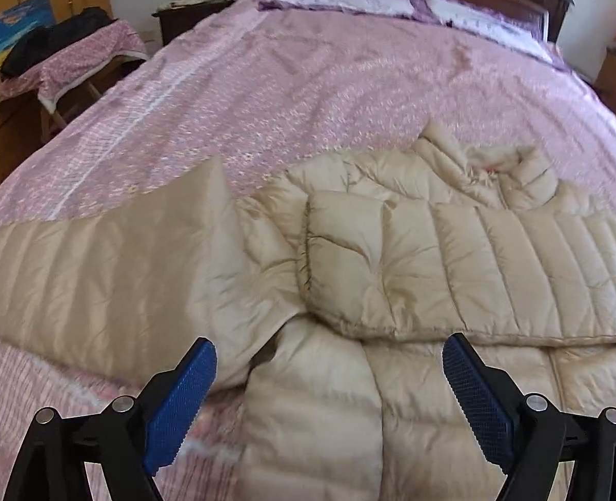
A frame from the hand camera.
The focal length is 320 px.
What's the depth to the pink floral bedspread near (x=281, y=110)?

38.6 cm

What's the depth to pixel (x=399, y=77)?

48.2 cm

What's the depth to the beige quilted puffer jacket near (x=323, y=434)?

14.2 cm

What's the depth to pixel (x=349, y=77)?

47.0 cm

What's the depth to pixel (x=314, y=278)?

18.4 cm

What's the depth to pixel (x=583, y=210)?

24.0 cm

